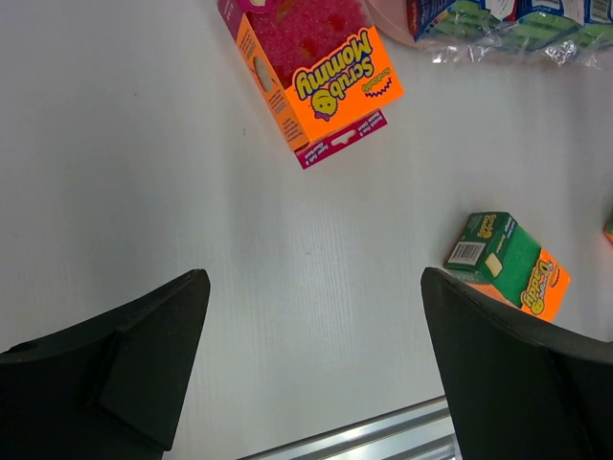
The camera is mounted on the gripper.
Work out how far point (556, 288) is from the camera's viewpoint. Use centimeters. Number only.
39

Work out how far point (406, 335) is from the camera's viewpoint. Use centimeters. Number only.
37

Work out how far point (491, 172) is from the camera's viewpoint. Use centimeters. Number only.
42

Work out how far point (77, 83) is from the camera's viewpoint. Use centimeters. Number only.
27

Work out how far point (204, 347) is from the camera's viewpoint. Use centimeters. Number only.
30

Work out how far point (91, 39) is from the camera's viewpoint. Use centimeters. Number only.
27

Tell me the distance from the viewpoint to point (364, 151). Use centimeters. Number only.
35

